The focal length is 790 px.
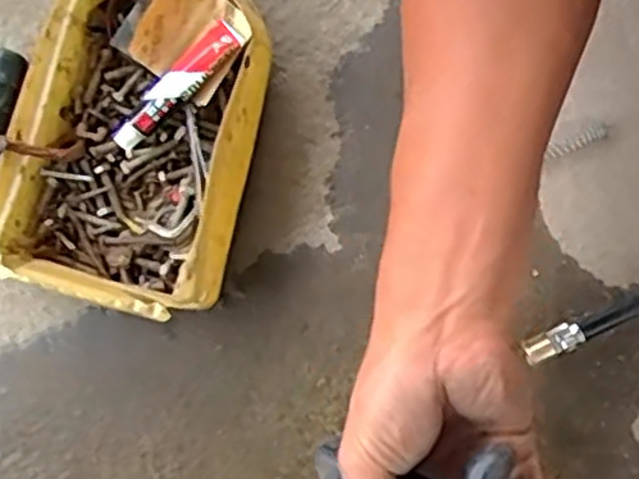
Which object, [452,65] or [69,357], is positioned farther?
[69,357]

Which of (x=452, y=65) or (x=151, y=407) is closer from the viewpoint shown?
(x=452, y=65)

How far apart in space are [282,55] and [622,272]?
10.18 inches

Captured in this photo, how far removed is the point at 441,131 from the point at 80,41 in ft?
0.884

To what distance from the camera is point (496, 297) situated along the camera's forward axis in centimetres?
35.7

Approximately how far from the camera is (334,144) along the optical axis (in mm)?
509

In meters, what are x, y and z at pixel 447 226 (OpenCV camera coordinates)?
(0.057, -0.006, 0.350)

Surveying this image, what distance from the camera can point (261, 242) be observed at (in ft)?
1.649

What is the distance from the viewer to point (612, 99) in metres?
0.492

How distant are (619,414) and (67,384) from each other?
33.3 cm

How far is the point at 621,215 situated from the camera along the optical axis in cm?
48.7

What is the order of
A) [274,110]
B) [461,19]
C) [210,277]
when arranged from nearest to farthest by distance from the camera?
[461,19], [210,277], [274,110]

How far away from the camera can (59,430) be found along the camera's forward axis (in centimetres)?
49.5

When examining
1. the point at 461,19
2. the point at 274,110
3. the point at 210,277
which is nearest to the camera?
the point at 461,19

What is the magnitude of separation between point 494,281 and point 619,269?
0.169 metres

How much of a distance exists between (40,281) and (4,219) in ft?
0.177

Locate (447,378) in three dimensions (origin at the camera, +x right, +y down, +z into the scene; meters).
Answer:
(0.057, 0.062, 0.356)

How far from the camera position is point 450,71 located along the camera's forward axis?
13.39 inches

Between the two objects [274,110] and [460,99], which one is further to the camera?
[274,110]

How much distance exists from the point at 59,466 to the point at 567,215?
0.341 metres

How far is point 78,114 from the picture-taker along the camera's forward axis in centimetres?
49.9

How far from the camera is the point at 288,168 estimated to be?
508 mm

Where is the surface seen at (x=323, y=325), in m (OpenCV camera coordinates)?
(0.003, 0.052, 0.494)
